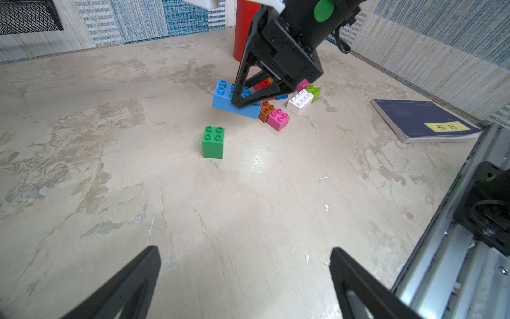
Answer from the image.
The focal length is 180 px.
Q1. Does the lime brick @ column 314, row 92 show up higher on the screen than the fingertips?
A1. Yes.

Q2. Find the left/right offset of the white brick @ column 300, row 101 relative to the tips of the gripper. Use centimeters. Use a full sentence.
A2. Taken left-right from the claw, the white brick @ column 300, row 101 is located 11.4 cm to the right.

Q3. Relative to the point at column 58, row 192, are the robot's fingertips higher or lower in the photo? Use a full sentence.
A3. The robot's fingertips are lower in the photo.

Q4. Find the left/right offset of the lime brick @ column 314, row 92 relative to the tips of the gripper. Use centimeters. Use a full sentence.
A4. Taken left-right from the claw, the lime brick @ column 314, row 92 is located 15.2 cm to the right.

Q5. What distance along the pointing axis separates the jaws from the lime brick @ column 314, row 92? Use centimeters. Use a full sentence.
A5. The approach depth from the fingertips to the lime brick @ column 314, row 92 is about 35.8 cm.

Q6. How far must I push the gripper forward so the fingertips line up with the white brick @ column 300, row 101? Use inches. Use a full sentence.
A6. The forward distance from the fingertips along the gripper's pointing direction to the white brick @ column 300, row 101 is 12.9 in.

